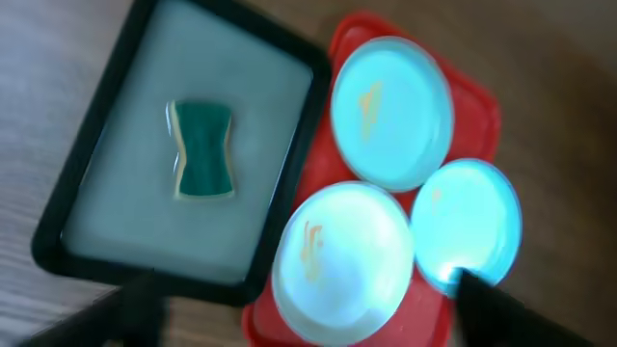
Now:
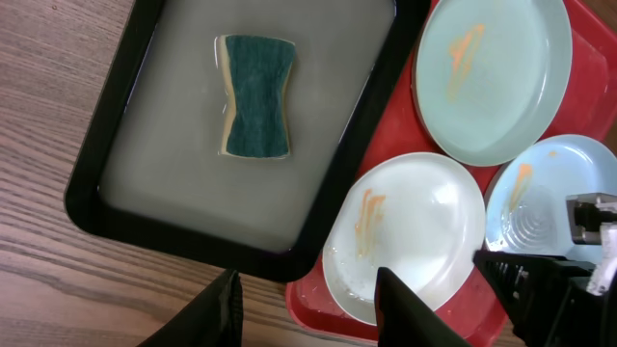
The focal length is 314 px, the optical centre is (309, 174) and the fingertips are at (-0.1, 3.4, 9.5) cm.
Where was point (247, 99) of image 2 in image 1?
[195, 150]
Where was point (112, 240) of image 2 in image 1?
[75, 280]
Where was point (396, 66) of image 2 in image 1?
[314, 116]
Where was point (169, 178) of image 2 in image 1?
[128, 223]
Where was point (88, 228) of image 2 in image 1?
[53, 270]
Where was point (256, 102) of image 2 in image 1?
[202, 152]
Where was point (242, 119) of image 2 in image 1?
[191, 166]
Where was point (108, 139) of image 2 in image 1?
[73, 192]
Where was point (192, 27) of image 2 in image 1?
[147, 97]
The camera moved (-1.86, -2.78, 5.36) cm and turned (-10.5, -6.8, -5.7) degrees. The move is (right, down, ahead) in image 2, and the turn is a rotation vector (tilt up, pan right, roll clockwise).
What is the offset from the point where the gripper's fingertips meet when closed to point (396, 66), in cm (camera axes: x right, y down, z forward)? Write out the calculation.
Match in image 1: (314, 116)
Lens distortion: small
Without the rotation = (314, 116) rotated by (10.5, 6.8, 5.7) degrees = (362, 56)
Disparity in x = 362 - 396 = -34 px
Pixels from centre = 362 - 309 = 53 px
Depth = (focal length * move right - pixels from centre * move ahead) / disparity = (314 * (-1.86) - 53 * 5.36) / (-34) = (-584.04 - 284.08) / (-34) = -868.12 / (-34) = 25.5 cm
Right of the camera ~ 7.2 cm
Down from the camera ~ -8.9 cm
Offset = (right, down, depth) - fingertips = (7.2, -8.9, 25.5) - (-0.1, 3.4, 9.5) = (7.3, -12.3, 16.0) cm
Between the fingers? no
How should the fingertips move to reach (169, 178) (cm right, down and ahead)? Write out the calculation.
Match in image 1: (128, 223)
Lens distortion: small
Without the rotation = (128, 223) rotated by (10.5, 6.8, 5.7) degrees = (175, 149)
Disparity in y = 149 - 178 = -29 px
Pixels from centre = 149 - 174 = -25 px
Depth = (focal length * move down - pixels from centre * move ahead) / disparity = (314 * (-2.78) - (-25) * 5.36) / (-29) = (-872.92 - (-134)) / (-29) = -738.92 / (-29) = 25.5 cm
Right of the camera = (x - centre x) * depth / focal length = (169 - 309) * 25.5 / 314 = -11.4 cm
Down from the camera = (y - centre y) * depth / focal length = (178 - 174) * 25.5 / 314 = 0.3 cm
Offset = (right, down, depth) - fingertips = (-11.4, 0.3, 25.5) - (-0.1, 3.4, 9.5) = (-11.3, -3.1, 16.0) cm
Between the fingers? no
